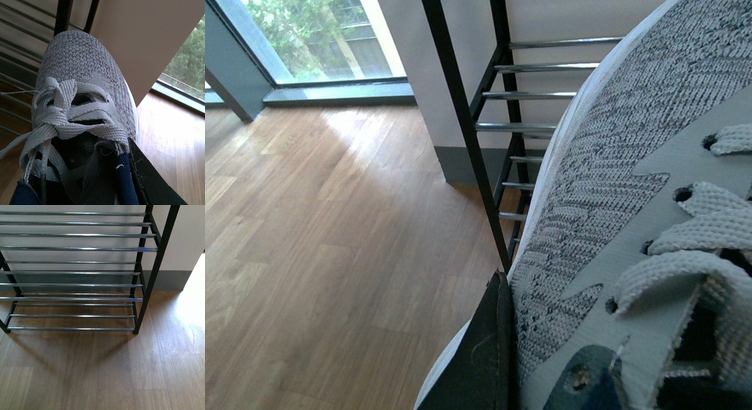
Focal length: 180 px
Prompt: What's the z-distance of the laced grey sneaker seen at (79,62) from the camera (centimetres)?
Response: 15.4 cm

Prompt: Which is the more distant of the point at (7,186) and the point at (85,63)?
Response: the point at (7,186)

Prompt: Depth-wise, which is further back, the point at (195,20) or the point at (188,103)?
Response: the point at (188,103)

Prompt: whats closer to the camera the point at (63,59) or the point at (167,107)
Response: the point at (63,59)

